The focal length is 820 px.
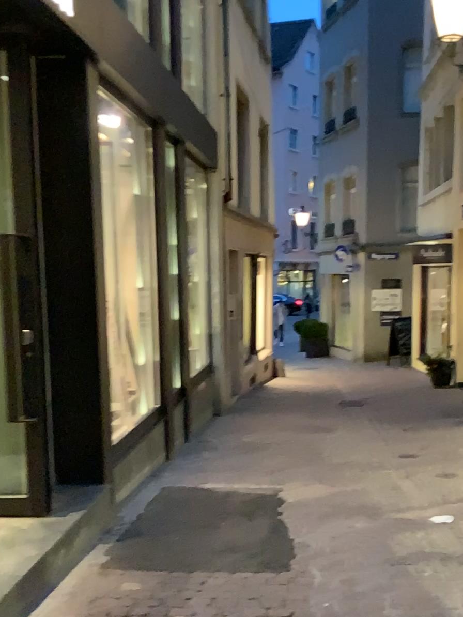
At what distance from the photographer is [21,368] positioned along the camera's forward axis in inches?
181

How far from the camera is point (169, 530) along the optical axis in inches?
191

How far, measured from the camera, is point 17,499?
15.5 ft

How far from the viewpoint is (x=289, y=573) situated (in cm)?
409

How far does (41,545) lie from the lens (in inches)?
162

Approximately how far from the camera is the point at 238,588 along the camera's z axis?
3851 millimetres
